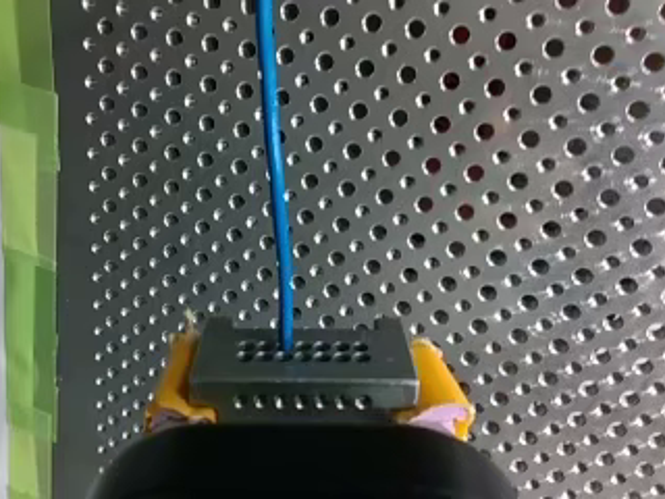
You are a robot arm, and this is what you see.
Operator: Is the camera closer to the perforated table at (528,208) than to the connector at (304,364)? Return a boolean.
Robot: False
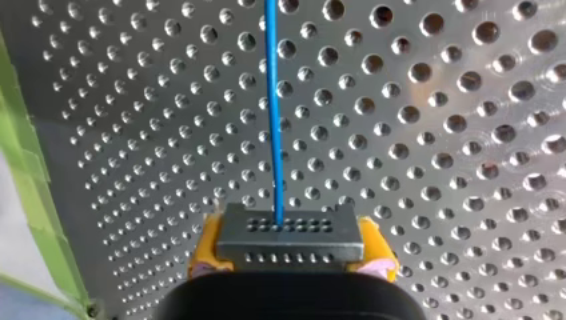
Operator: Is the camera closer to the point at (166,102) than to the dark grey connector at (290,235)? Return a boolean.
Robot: False
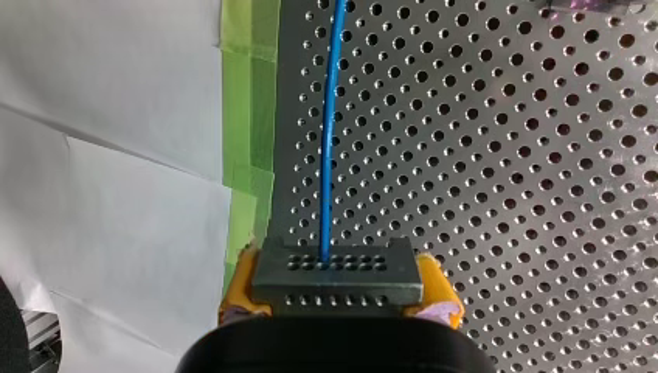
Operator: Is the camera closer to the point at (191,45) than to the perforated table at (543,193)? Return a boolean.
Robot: False
